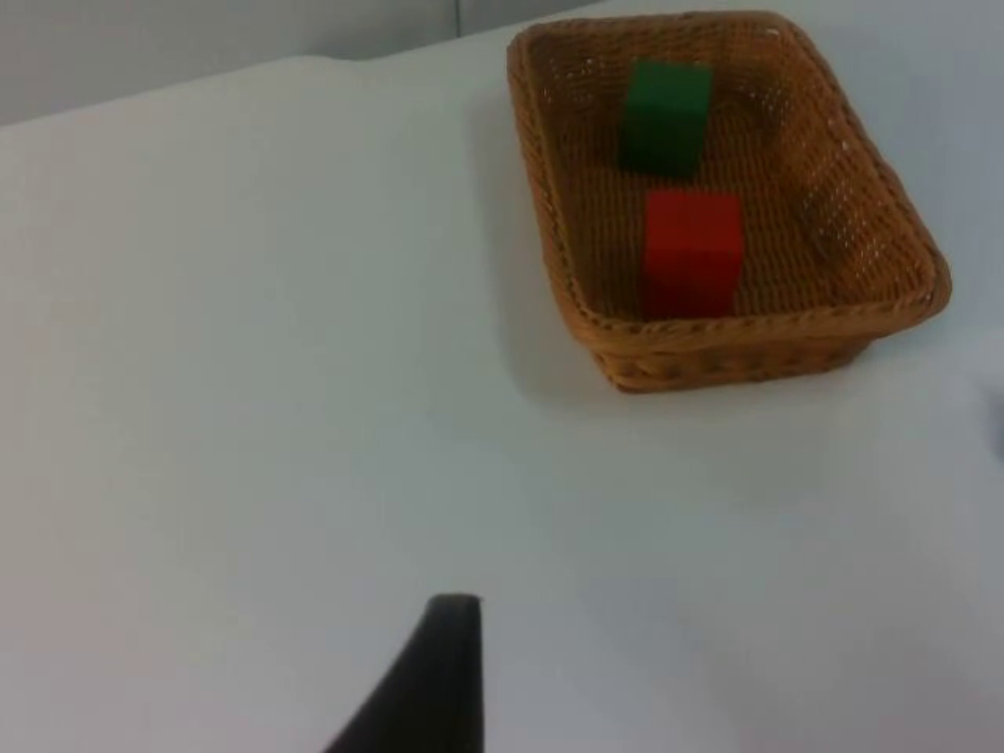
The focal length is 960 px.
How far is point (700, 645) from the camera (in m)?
0.420
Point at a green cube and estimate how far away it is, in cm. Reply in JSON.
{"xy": [667, 102], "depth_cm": 57.8}
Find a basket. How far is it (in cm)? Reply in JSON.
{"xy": [844, 270], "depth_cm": 54.2}
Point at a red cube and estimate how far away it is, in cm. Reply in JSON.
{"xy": [692, 265], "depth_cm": 50.0}
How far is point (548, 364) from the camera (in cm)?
52.6
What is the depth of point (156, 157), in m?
0.644
